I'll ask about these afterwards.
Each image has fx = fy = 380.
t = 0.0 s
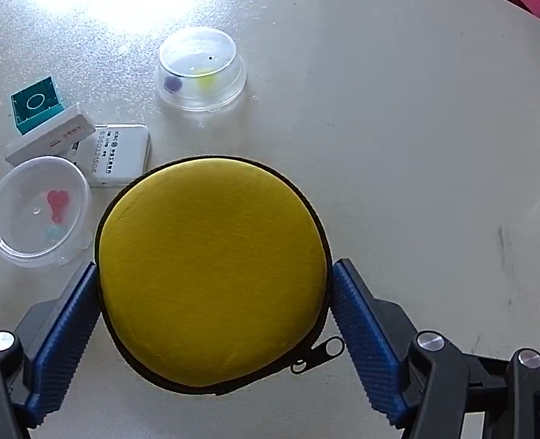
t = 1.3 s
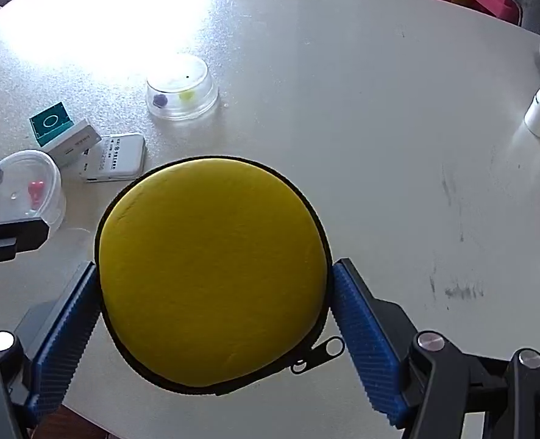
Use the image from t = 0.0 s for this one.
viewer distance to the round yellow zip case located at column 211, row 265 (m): 0.107
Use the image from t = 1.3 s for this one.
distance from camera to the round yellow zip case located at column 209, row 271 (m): 0.106
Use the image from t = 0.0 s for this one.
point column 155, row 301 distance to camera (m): 0.101
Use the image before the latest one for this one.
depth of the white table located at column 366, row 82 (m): 0.242
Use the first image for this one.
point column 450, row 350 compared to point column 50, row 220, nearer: point column 450, row 350
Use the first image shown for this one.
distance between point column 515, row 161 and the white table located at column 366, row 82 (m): 0.124
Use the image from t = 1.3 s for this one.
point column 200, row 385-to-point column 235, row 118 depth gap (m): 0.179
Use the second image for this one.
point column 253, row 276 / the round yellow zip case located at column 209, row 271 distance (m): 0.013
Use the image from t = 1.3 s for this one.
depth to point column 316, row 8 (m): 0.372
